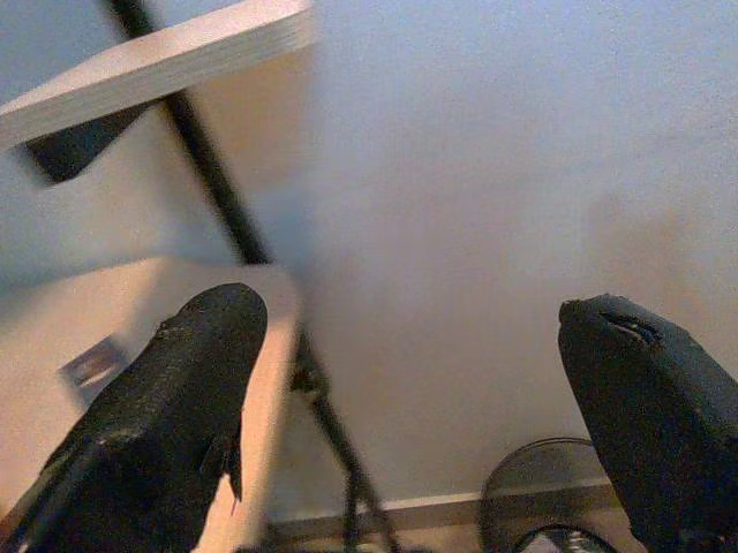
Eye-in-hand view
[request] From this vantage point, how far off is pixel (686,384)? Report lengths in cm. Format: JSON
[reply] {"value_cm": 6.5}
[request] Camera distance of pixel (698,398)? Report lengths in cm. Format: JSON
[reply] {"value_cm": 6.2}
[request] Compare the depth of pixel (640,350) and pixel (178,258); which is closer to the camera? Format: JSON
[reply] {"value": "pixel (640,350)"}
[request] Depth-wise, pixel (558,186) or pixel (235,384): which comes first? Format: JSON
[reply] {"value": "pixel (235,384)"}
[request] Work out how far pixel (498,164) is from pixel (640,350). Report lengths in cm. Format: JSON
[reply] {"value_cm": 34.6}
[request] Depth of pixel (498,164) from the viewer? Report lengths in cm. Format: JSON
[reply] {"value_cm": 39.5}
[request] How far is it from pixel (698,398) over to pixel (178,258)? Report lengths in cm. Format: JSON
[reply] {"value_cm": 41.5}
